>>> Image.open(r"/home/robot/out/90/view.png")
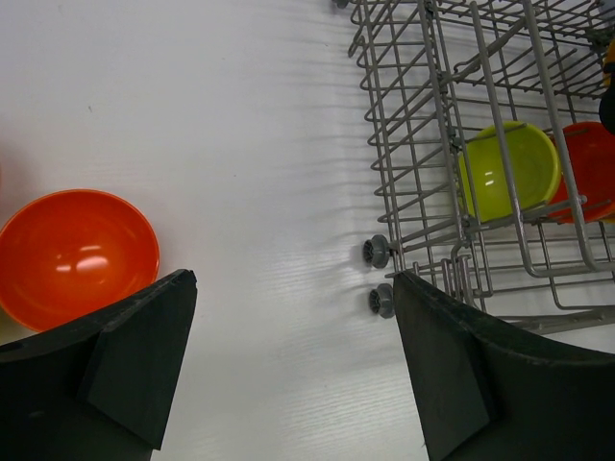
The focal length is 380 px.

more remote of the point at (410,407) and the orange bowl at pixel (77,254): The point at (410,407)
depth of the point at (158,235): 36 centimeters
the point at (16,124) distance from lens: 34 centimeters
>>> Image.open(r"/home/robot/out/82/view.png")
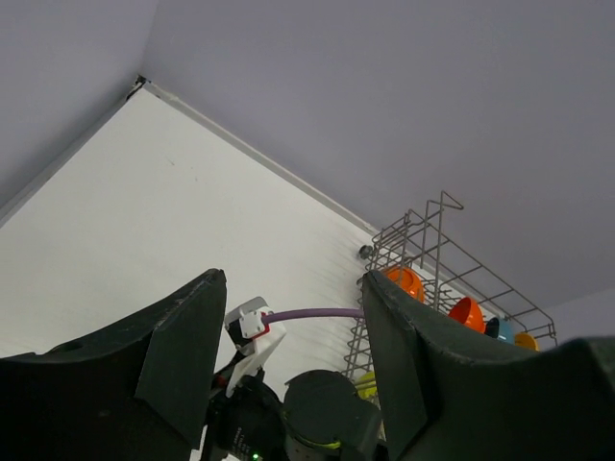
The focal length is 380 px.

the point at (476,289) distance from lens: 98 centimeters
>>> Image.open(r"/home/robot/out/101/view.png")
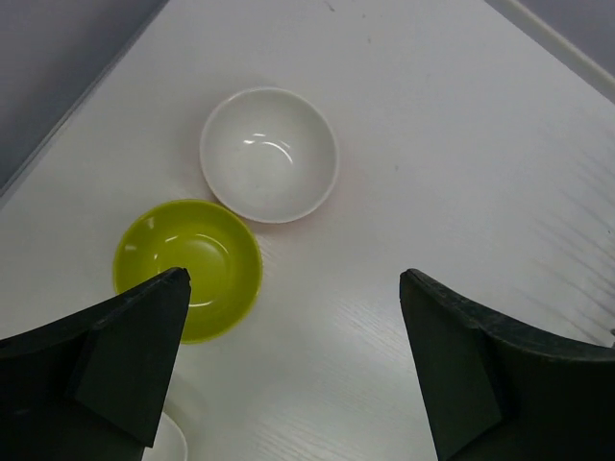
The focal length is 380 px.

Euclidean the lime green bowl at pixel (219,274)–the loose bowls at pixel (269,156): 12 centimeters
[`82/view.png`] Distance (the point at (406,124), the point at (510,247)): 42 centimeters
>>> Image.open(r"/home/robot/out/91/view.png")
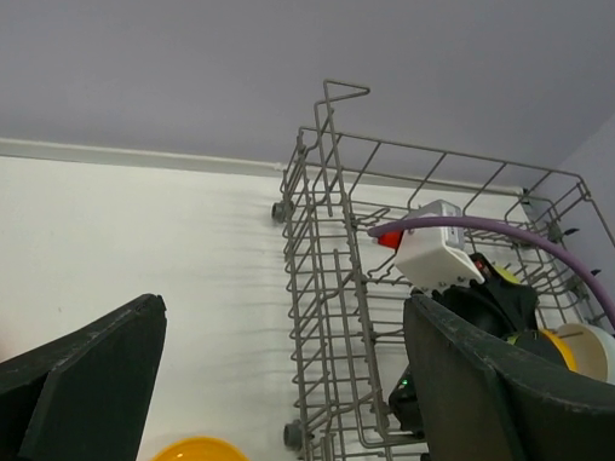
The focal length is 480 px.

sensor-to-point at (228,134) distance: 75 centimeters
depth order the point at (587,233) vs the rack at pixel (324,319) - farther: The point at (587,233)
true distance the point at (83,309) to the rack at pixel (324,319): 31 centimeters
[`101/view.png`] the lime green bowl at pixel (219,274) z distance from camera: 34 centimeters
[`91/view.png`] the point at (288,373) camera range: 60 centimeters
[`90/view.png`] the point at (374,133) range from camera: 45 centimeters
